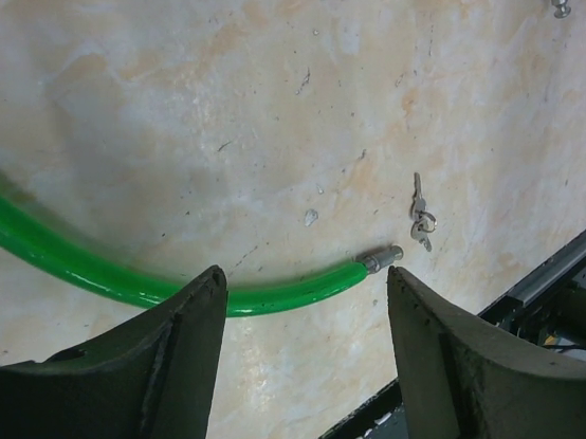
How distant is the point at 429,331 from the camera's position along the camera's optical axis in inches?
3.76

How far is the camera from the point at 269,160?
0.601ft

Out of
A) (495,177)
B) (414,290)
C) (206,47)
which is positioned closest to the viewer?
(414,290)

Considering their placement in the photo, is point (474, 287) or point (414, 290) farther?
point (474, 287)

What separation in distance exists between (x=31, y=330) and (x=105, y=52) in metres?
0.099

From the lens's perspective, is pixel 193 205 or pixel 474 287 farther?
pixel 474 287

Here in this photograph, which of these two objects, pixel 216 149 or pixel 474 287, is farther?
pixel 474 287

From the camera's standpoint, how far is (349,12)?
0.183m

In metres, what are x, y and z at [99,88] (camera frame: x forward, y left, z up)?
(0.136, 0.063, 0.043)

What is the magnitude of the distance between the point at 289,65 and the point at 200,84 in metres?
0.041

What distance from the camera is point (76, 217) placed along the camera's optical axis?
14.4 cm

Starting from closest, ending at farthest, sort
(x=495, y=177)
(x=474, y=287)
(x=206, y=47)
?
(x=206, y=47) → (x=495, y=177) → (x=474, y=287)

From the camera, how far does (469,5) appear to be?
0.227 m

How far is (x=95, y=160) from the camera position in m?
0.142

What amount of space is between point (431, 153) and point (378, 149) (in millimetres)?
47

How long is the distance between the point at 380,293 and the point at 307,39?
161 millimetres

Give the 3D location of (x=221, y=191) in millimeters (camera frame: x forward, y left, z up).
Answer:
(174, 30, 11)

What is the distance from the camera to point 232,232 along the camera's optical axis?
0.183m

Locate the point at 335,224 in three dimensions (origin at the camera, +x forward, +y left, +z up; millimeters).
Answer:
(221, -23, -3)

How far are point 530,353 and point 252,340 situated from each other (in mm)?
157

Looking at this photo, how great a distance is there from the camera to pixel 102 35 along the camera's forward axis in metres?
0.132

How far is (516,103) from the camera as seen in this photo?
0.953ft

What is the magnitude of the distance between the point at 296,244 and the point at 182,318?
11.3 centimetres
